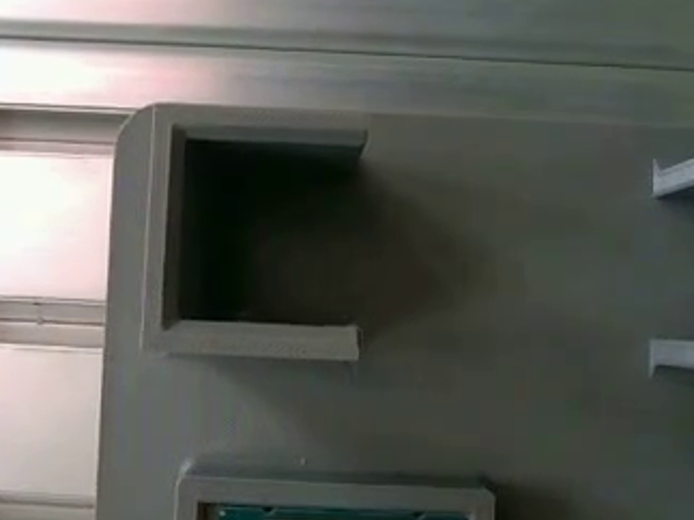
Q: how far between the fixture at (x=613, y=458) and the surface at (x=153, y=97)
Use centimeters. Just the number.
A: 11.8
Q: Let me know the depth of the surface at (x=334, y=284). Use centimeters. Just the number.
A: 16.9
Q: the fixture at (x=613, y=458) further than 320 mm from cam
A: no
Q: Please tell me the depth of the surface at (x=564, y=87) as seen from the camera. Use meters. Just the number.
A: 0.181
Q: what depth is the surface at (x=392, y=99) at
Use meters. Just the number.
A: 0.179
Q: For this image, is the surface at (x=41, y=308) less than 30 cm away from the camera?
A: yes
